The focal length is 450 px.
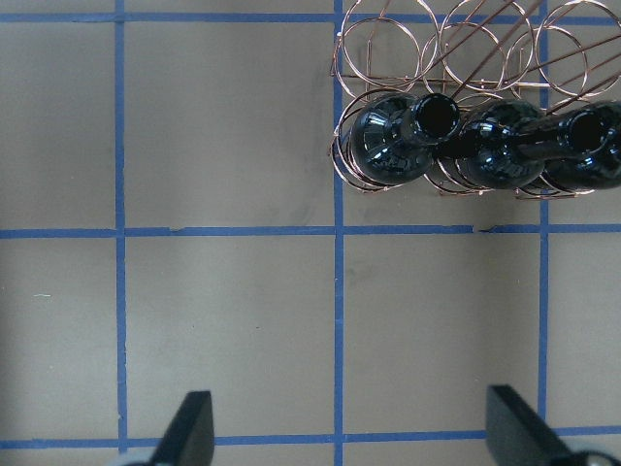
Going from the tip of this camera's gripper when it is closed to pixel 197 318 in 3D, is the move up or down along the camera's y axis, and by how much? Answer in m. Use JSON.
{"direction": "down", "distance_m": 0.040}

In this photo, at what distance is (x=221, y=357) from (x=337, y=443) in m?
0.17

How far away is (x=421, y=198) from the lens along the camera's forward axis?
0.51m

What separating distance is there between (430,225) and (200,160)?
0.885ft

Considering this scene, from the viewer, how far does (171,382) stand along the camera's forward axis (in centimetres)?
50.6

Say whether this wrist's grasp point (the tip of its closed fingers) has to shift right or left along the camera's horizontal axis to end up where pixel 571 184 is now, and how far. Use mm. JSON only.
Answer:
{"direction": "right", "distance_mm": 207}

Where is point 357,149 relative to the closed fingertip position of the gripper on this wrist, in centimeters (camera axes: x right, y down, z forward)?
(2.1, -12.3, 18.9)

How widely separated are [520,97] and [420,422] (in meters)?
0.39

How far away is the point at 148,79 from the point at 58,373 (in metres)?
0.34

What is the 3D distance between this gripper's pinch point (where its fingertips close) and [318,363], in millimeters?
364

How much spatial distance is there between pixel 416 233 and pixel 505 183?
0.542 ft

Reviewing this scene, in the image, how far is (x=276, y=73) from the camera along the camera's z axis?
1.645ft

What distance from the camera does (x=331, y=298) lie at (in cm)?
51.0

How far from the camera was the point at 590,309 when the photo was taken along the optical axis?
52.2 cm

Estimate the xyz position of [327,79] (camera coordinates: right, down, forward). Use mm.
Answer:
(12, -169, 503)

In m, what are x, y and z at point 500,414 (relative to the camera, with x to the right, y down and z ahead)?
(0.055, 0.055, 0.134)

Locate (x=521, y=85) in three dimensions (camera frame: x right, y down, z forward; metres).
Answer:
(0.234, -0.164, 0.510)

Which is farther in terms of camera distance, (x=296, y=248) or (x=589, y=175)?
(x=296, y=248)

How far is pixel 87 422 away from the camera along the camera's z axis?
50.4 centimetres

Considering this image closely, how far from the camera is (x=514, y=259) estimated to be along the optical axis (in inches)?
20.35

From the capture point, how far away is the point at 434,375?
1.696ft

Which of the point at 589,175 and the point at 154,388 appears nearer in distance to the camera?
the point at 589,175

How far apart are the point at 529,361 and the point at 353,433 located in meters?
0.22

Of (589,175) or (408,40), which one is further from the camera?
(408,40)

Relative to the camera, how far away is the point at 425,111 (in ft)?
0.83
